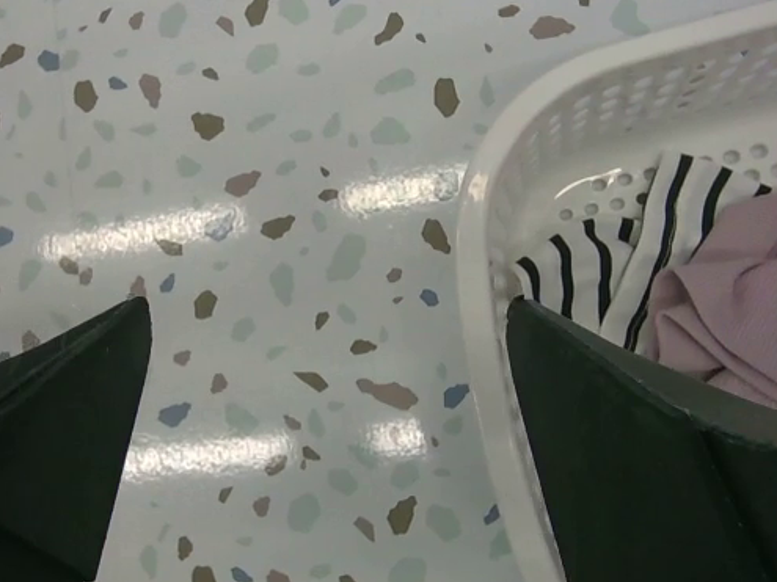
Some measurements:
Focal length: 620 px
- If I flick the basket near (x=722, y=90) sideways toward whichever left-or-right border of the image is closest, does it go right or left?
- Right
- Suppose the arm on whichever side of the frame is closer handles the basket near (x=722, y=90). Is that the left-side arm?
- No
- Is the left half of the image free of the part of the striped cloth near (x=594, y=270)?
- Yes
